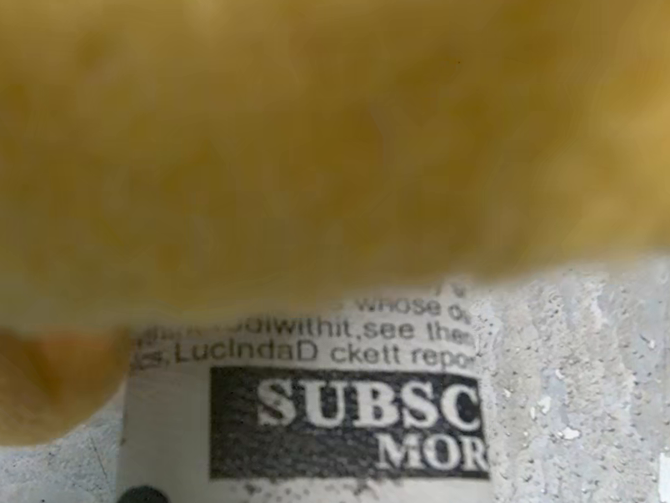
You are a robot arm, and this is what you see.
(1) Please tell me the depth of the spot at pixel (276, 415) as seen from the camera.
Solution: Somewhere near 86mm.
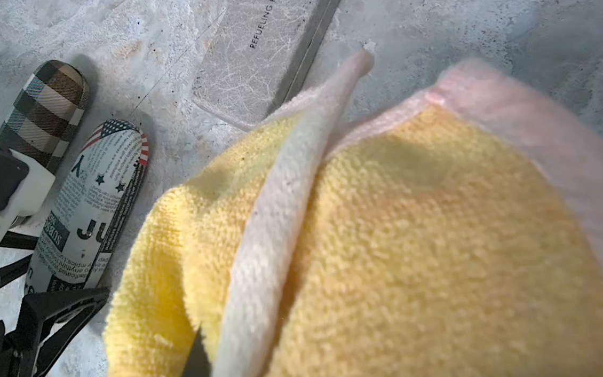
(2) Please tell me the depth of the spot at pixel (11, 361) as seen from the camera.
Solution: Somewhere near 214mm.
